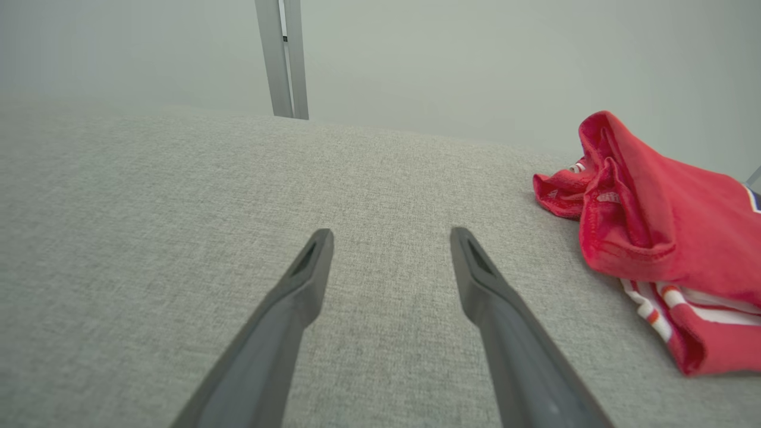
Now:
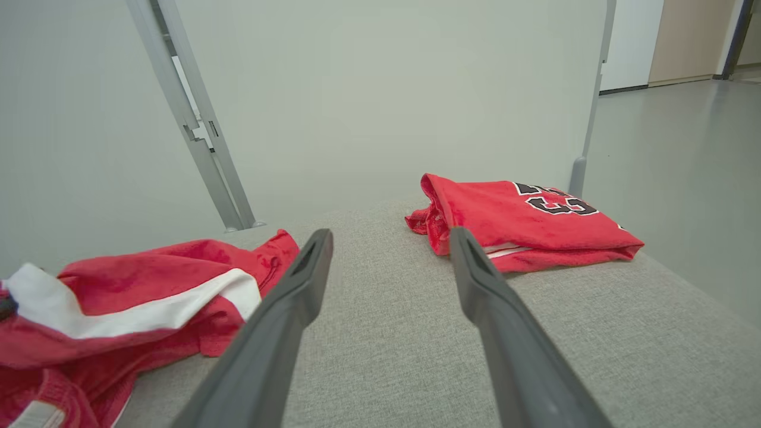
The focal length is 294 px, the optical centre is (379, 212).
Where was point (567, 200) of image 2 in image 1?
out of view
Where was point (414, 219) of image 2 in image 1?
[552, 184]
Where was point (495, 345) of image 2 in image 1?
on the gripper
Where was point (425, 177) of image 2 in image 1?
[600, 120]
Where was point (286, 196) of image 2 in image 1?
[352, 99]
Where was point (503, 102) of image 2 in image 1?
[691, 65]
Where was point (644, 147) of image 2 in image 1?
out of view
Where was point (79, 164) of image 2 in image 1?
out of view
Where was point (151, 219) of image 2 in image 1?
[196, 76]
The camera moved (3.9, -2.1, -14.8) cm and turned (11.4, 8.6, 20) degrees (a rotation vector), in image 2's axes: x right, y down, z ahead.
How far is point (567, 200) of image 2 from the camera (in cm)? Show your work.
Same point in image 1: out of view, so can't triangulate
Depth ≈ 36.2 cm
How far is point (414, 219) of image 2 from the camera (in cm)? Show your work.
Same point in image 1: (552, 184)
Lens distortion: small
Corrected for the turn = (552, 184) rotated by (-11.4, -8.6, -20) degrees = (487, 196)
Disparity in x = 487 - 414 = 73 px
Pixels from centre = 487 - 379 = 108 px
Depth = (focal length × move right - pixels from centre × move ahead) / disparity = (294 × 3.9 - 108 × (-14.8)) / 73 = (1146.6 - (-1598.4)) / 73 = 2745 / 73 = 37.6 cm
